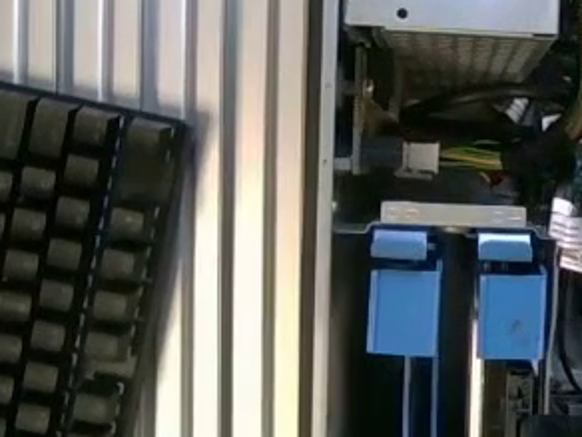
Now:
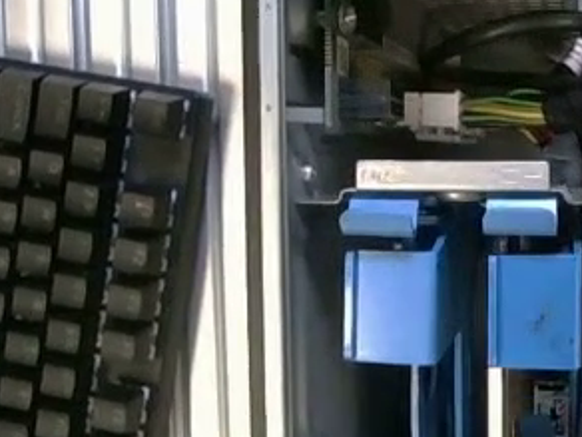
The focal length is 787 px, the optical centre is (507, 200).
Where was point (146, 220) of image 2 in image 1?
[134, 233]
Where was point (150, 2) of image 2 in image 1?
[133, 35]
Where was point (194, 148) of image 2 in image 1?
[176, 169]
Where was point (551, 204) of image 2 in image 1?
[526, 238]
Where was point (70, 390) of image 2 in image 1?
[53, 385]
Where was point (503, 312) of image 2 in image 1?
[488, 317]
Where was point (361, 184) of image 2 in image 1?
[384, 219]
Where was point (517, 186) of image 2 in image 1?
[501, 224]
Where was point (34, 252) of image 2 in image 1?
[22, 259]
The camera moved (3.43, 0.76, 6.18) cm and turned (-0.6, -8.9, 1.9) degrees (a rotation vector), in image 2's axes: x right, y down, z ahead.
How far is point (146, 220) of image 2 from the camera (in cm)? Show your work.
In image 1: (134, 233)
Lens distortion: small
With the camera's turn undone = (134, 233) rotated by (0.6, 8.9, -1.9) degrees = (276, 233)
Shift in x = 276 - 146 = 130 px
Pixels from centre = 276 - 507 = -231 px
Depth = (focal length × move right - pixels from centre × move ahead) / shift = (787 × 3.43 - (-231) × 6.18) / 130 = (2699.41 - (-1427.58)) / 130 = 4126.99 / 130 = 31.7 cm
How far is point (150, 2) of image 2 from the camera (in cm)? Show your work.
In image 1: (133, 35)
Lens distortion: small
With the camera's turn undone = (133, 35) rotated by (0.6, 8.9, -1.9) degrees = (268, 46)
Shift in x = 268 - 150 = 118 px
Pixels from centre = 268 - 507 = -239 px
Depth = (focal length × move right - pixels from centre × move ahead) / shift = (787 × 3.43 - (-239) × 6.18) / 118 = (2699.41 - (-1477.02)) / 118 = 4176.43 / 118 = 35.4 cm
